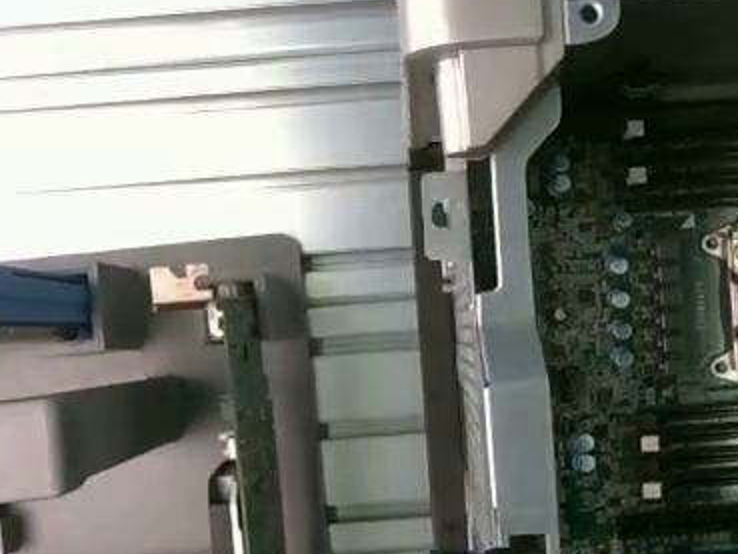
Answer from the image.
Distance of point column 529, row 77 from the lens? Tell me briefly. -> The scene depth at point column 529, row 77 is 20.8 cm.
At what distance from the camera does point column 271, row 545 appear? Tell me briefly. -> The depth of point column 271, row 545 is 31.9 cm.
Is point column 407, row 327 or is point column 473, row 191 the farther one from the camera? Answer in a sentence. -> Checking point column 407, row 327 against point column 473, row 191, the farther from the camera turns out to be point column 407, row 327.
